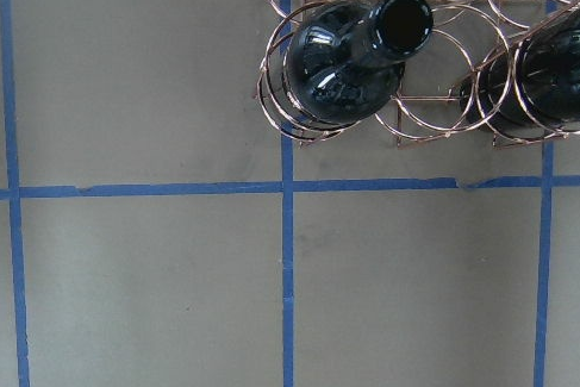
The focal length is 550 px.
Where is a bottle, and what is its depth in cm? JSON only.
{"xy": [349, 50], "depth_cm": 29.3}
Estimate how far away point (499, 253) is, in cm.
51.1
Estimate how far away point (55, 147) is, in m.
0.491
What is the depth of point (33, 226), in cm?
49.8
